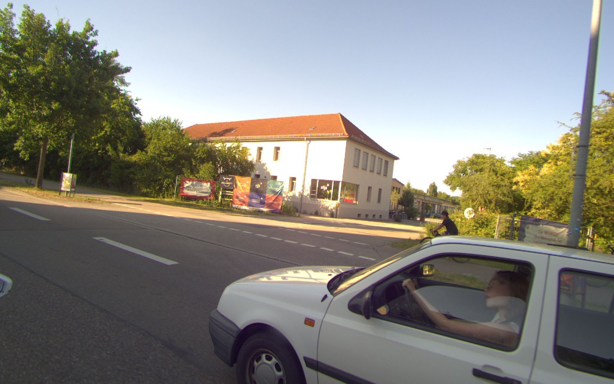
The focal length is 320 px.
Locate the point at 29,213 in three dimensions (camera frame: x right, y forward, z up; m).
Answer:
(-9.09, 10.31, -0.41)

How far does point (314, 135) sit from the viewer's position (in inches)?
1428

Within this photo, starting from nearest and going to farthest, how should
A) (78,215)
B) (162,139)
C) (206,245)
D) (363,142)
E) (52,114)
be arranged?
1. (206,245)
2. (78,215)
3. (52,114)
4. (162,139)
5. (363,142)

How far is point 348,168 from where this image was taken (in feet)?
112

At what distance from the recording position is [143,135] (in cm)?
3435

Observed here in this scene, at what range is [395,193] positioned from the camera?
227ft

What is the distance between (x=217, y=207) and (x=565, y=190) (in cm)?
2152

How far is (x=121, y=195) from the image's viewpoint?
79.0 ft

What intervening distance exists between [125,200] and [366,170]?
25177 mm

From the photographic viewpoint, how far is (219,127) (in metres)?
54.2

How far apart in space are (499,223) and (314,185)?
24051mm

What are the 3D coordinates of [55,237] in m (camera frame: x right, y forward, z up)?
(-5.71, 7.13, -0.81)

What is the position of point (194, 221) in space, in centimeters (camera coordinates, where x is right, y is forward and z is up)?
(-504, 1395, -89)

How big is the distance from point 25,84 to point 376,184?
1313 inches

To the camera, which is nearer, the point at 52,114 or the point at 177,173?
the point at 52,114

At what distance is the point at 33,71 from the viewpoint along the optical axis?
50.4ft

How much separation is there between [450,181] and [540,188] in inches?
470

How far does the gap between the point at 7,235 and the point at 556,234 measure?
17376mm

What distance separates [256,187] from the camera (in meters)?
25.5

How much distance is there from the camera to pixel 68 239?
23.7 ft

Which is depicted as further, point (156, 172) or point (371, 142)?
point (371, 142)

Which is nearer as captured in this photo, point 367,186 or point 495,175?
point 495,175

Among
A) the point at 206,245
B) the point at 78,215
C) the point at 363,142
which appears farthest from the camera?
the point at 363,142
